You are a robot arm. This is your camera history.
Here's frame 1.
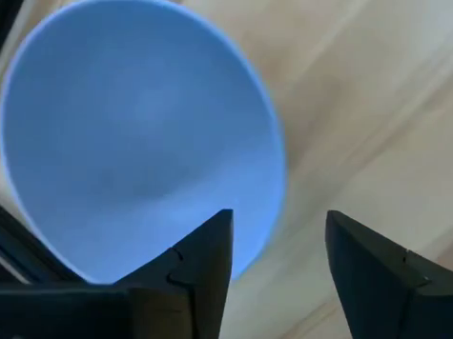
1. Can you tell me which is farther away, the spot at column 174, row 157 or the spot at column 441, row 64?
spot at column 174, row 157
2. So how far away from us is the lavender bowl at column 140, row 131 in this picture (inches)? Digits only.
8.2
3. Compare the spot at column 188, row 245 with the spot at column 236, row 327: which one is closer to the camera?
spot at column 188, row 245
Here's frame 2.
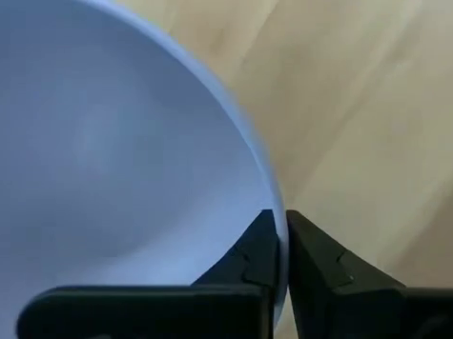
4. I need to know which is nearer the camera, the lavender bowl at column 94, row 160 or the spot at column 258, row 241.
spot at column 258, row 241
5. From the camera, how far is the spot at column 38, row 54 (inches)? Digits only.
4.0
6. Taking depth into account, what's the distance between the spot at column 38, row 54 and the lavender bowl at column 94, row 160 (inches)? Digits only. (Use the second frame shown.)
1.5
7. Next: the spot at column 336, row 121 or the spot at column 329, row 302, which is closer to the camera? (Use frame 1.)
spot at column 336, row 121
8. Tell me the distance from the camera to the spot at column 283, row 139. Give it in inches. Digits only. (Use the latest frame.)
6.9
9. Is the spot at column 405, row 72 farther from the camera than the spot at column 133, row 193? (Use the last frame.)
yes
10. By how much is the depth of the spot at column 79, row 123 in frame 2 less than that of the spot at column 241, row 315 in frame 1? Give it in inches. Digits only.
5.1
